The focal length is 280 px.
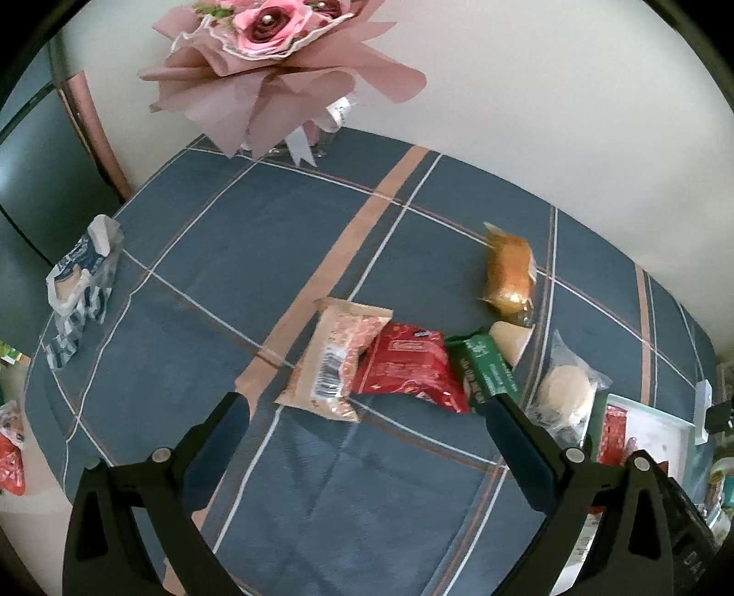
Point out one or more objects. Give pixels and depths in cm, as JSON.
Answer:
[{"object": "red packet", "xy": [404, 366], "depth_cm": 21.1}, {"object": "orange cake", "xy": [509, 271], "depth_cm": 24.6}, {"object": "pale speckled packet", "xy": [332, 358], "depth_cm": 20.4}, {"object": "green packet", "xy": [486, 372], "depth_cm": 21.1}, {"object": "blue plaid worktop", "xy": [192, 274], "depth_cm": 27.5}]

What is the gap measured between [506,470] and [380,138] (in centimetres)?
48.1

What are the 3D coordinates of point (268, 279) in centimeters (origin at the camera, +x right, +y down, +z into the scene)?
(-9.7, -3.3, 27.6)

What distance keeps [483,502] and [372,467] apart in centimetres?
10.7

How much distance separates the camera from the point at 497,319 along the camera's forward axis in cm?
26.6

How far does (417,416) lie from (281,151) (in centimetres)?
40.4

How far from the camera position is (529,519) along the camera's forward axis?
18.0 centimetres

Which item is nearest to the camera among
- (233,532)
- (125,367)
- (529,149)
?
(233,532)

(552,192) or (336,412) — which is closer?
(336,412)

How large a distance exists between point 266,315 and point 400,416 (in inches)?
6.04

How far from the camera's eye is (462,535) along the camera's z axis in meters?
0.178

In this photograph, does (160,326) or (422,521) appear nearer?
(422,521)

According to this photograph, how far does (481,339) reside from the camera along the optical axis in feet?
0.757

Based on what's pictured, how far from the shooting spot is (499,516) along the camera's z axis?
18.4 cm

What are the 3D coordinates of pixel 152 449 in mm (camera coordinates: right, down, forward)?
(-204, 133, 191)

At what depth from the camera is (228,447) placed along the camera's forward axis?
0.256ft

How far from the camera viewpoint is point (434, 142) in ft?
1.244

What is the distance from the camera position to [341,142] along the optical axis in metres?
0.390
